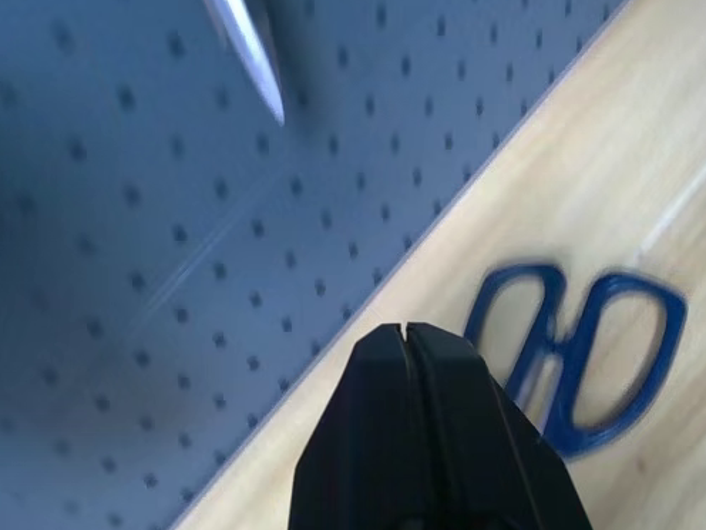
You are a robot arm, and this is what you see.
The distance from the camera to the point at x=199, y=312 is 25 cm.
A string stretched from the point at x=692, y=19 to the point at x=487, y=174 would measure 13 cm.
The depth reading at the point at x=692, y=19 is 30 cm.
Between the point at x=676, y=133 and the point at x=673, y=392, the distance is 13 cm.
